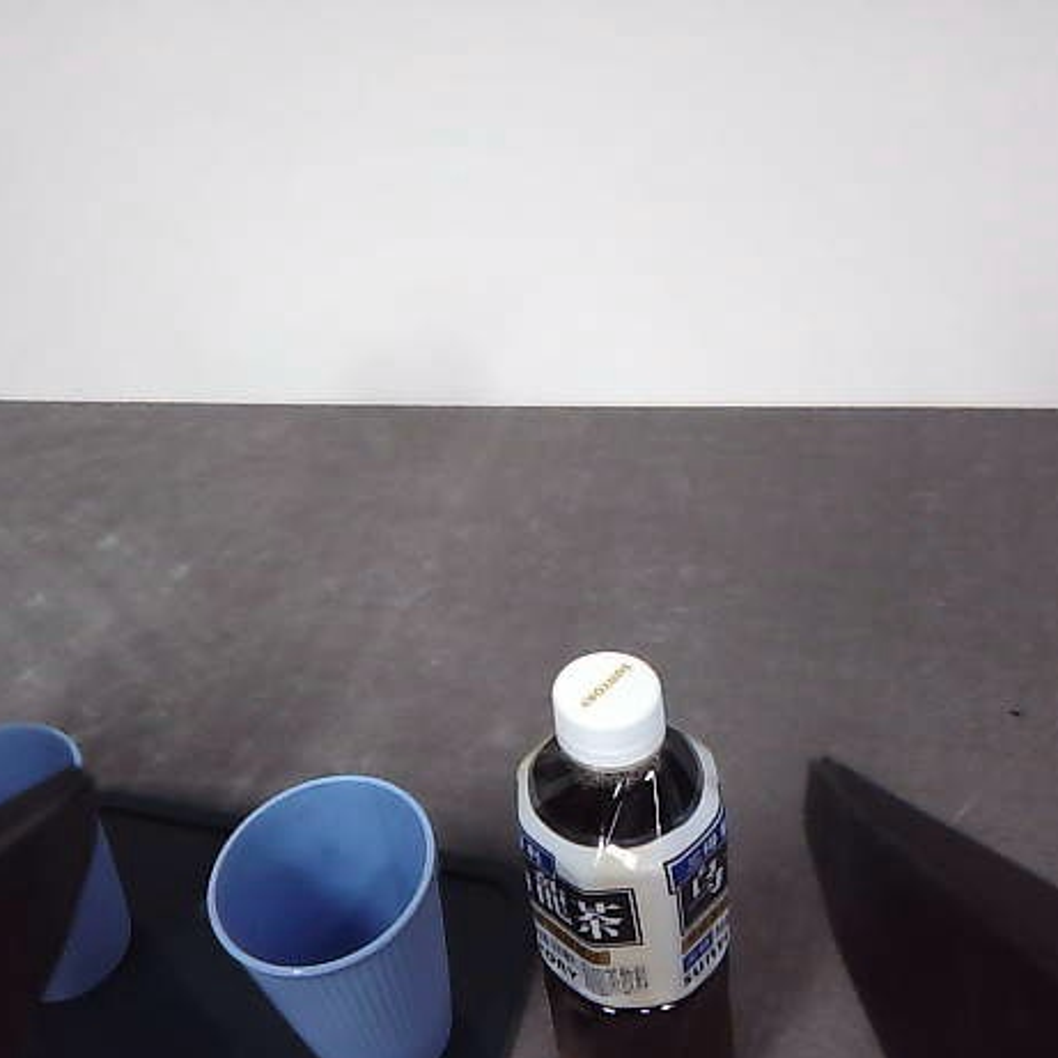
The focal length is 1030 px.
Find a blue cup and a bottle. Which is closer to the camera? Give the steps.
Blue cup: pixel (322, 889), depth ≈ 42.1 cm
Bottle: pixel (623, 820), depth ≈ 28.8 cm
Comparison: 28.8 < 42.1
Answer: bottle
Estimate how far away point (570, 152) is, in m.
0.689
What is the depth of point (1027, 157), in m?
0.616
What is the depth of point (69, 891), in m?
0.115
